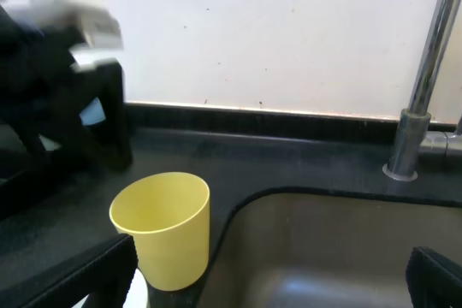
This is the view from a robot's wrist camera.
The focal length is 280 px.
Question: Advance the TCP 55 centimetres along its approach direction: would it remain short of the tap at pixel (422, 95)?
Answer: no

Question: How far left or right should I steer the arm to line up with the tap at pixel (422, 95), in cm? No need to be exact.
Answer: 18 centimetres to the right

